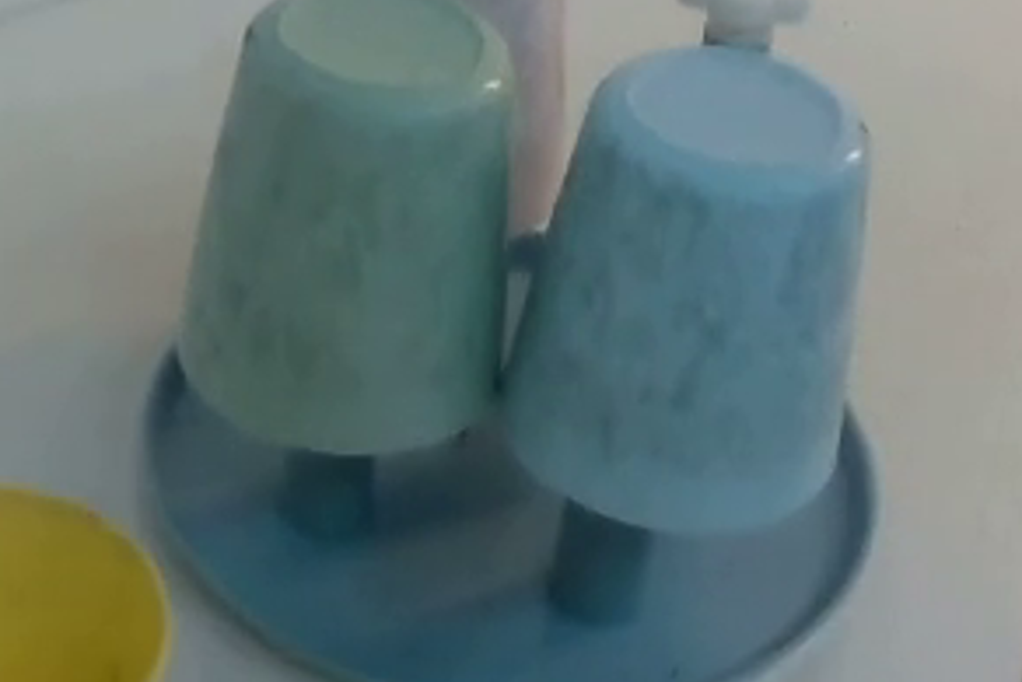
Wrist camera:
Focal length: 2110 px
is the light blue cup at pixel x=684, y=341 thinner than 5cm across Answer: No.
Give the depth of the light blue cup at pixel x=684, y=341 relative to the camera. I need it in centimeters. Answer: 43cm.
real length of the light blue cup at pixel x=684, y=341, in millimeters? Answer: 103mm.
